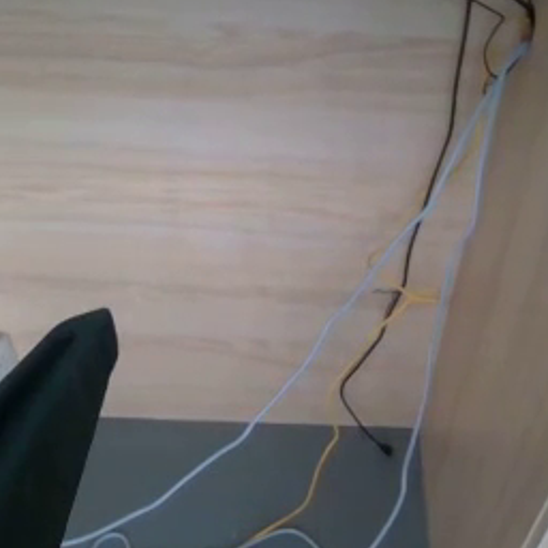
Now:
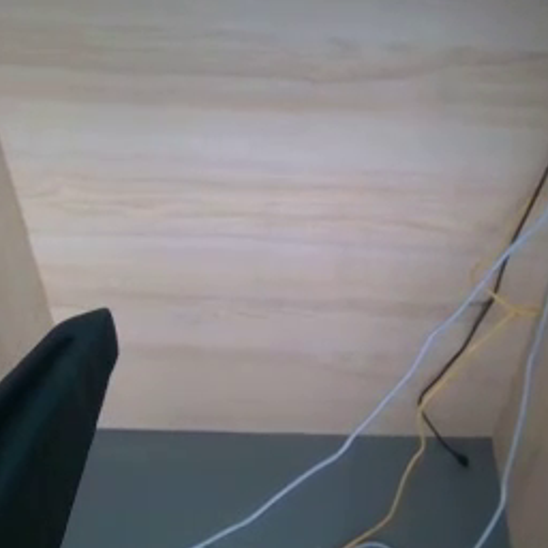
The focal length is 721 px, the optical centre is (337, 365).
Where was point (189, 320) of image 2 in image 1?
[105, 305]
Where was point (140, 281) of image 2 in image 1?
[54, 266]
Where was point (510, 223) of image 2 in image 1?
[409, 211]
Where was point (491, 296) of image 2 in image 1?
[400, 284]
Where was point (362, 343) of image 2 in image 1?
[279, 331]
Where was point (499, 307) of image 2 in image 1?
[403, 294]
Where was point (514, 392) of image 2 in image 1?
[433, 382]
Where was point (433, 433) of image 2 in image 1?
[355, 422]
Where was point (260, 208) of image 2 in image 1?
[161, 194]
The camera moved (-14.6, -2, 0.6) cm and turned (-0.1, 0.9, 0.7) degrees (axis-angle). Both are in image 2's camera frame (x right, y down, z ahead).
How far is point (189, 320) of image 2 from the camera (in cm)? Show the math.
Same point in image 1: (105, 305)
Lens distortion: small
Corrected for the turn = (105, 305) rotated by (0.1, -0.9, -0.7) degrees = (92, 306)
Disparity in x = 92 - 189 = -97 px
Pixels from centre = 92 - 337 = -245 px
Depth = (focal length * move right - pixels from centre * move ahead) / disparity = (721 * (-14.6) - (-245) * 0.6) / (-97) = (-10526.6 - (-147)) / (-97) = -10379.6 / (-97) = 107.0 cm
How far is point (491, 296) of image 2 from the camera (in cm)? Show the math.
Same point in image 1: (400, 284)
Lens distortion: small
Corrected for the turn = (400, 284) rotated by (0.1, -0.9, -0.7) degrees = (388, 282)
Disparity in x = 388 - 491 = -103 px
Pixels from centre = 388 - 337 = 51 px
Depth = (focal length * move right - pixels from centre * move ahead) / disparity = (721 * (-14.6) - 51 * 0.6) / (-103) = (-10526.6 - 30.6) / (-103) = -10557.2 / (-103) = 102.5 cm
